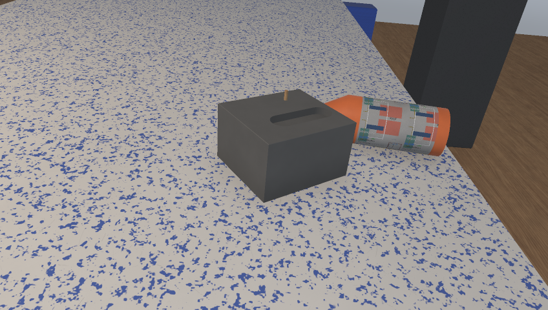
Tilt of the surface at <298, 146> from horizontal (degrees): 90 degrees
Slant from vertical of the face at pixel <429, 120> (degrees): 48 degrees
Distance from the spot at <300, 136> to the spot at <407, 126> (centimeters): 18.4 cm
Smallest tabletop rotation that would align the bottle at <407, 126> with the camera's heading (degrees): 83 degrees
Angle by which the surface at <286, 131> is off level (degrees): 0 degrees
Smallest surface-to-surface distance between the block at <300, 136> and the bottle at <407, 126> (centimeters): 0.7 cm
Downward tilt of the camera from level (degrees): 30 degrees
